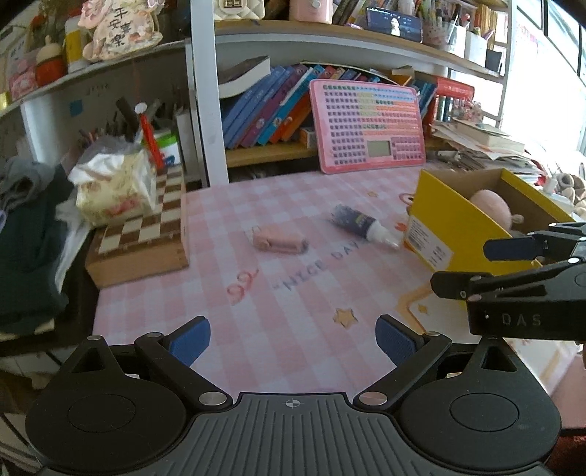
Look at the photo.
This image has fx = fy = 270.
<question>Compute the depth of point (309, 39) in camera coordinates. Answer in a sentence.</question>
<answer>Its depth is about 502 millimetres.</answer>
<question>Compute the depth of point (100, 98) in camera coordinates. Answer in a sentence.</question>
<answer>Its depth is about 525 millimetres.</answer>
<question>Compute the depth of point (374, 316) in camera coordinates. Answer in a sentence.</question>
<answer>Its depth is about 291 millimetres.</answer>
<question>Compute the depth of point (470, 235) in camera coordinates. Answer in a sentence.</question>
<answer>Its depth is about 268 millimetres.</answer>
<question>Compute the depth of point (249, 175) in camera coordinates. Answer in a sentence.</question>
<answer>Its depth is about 585 millimetres.</answer>
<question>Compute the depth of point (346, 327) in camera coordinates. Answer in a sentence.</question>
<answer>Its depth is about 280 millimetres.</answer>
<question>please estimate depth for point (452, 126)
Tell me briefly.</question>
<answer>676 millimetres, roughly.</answer>
